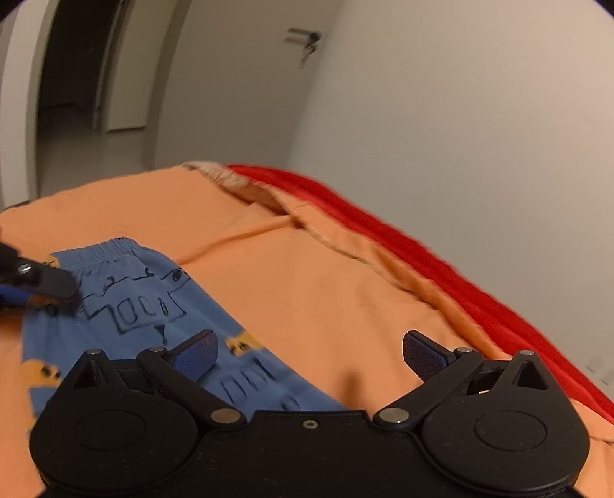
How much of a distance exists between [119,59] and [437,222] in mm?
2481

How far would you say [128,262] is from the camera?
0.185 m

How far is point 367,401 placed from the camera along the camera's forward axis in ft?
0.634

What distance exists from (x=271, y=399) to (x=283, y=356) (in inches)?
1.95

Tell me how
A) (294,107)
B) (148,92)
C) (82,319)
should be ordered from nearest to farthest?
(82,319), (294,107), (148,92)

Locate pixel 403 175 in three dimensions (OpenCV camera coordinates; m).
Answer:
(0.409, -0.390, 1.180)

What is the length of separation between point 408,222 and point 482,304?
3.047ft

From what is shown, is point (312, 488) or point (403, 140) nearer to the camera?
point (312, 488)

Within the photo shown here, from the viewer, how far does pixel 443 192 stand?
3.629 feet

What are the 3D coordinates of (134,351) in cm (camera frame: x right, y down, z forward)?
(-11.0, 5.5, 14.8)

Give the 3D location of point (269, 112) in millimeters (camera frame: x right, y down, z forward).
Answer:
(-215, -775, 1316)

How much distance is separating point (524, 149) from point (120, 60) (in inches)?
103.73

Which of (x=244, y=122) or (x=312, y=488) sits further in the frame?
(x=244, y=122)

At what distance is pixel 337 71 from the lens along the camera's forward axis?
1.153 meters

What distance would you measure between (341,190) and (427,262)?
1.025 metres

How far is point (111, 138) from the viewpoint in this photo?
1869mm

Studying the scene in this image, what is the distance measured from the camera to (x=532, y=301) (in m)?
0.996

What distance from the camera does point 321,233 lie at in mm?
365

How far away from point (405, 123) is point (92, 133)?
265.3 centimetres

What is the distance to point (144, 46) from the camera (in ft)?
4.555

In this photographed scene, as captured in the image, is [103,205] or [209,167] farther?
[209,167]

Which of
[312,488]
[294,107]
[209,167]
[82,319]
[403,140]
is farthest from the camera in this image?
[294,107]

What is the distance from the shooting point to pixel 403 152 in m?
1.145
